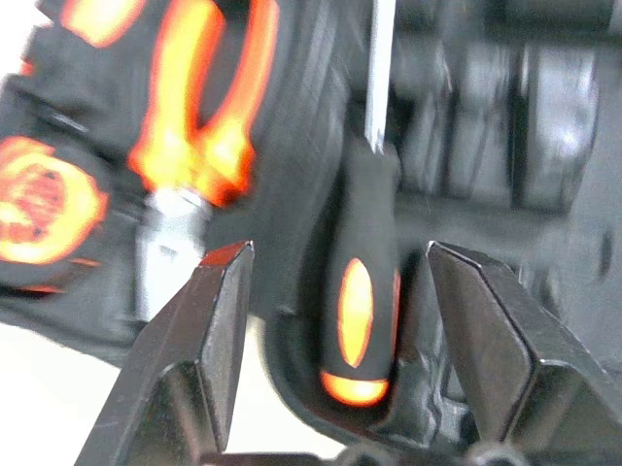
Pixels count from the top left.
The spot at pixel x=532, y=157 is how far from the camera? Use cm. Digits only. -> 12.2
Please compute the straight-line distance between the spot at pixel x=279, y=217 and the spot at pixel x=206, y=66. Use cm. Digits only. -> 7.5
what is distance of the spot at pixel x=453, y=196 to the camera
Use cm. Digits only. -> 12.8
what is distance of the spot at pixel x=335, y=417 to the camera
Use cm. Digits only. -> 11.7
Distance from camera to the spot at pixel x=279, y=217: does it exceed 8.8 cm? -> yes
What's the length of the vector from the spot at pixel x=453, y=196 to the spot at pixel x=335, y=417? Use cm. Digits only. -> 8.0
